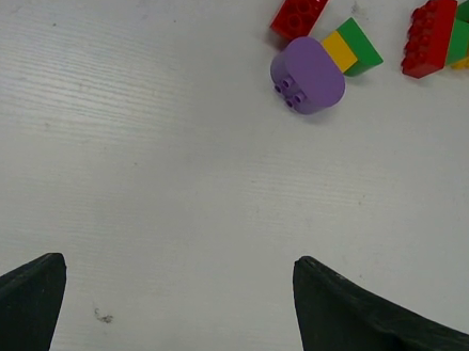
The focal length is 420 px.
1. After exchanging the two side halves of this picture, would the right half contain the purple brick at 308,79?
No.
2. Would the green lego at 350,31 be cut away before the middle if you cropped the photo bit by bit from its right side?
Yes.
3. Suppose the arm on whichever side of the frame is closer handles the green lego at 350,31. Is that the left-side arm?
No.
